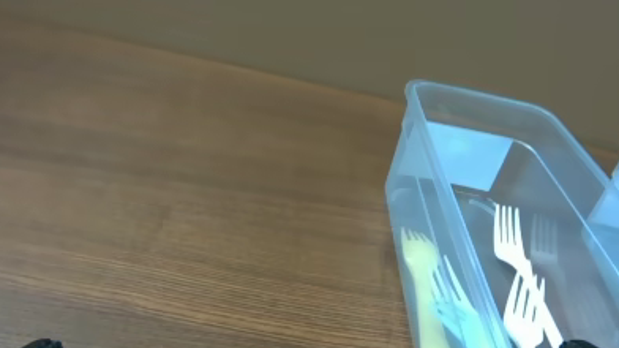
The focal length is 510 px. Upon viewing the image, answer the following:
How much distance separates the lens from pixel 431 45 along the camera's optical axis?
1.953ft

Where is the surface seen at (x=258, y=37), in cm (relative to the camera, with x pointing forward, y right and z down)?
(60.1, -6.0, -15.9)

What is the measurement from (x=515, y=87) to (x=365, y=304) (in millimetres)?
398

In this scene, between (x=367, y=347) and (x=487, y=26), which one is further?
(x=487, y=26)

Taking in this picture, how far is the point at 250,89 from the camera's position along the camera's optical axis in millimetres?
575

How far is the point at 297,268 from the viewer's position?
359mm

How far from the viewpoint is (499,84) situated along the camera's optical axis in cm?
61.8

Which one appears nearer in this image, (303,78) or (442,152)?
(442,152)

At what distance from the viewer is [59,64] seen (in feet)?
1.737

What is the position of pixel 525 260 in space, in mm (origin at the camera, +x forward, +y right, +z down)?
(415, 177, 70)

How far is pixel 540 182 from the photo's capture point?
0.430 m

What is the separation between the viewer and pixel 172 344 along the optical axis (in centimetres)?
28.7

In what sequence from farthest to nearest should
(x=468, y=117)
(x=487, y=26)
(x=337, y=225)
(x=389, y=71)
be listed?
(x=389, y=71)
(x=487, y=26)
(x=468, y=117)
(x=337, y=225)

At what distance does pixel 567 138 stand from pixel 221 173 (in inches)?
11.06

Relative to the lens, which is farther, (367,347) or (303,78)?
(303,78)

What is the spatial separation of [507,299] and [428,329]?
0.090 meters

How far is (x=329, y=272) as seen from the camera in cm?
36.1

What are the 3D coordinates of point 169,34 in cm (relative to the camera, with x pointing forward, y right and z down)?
(60.6, -16.4, -16.4)

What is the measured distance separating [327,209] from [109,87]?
258 millimetres

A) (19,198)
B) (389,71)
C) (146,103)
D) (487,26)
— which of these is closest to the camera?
(19,198)

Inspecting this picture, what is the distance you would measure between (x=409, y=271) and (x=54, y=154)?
0.289 m

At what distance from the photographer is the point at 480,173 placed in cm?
46.8

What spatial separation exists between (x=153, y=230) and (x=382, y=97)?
0.367m
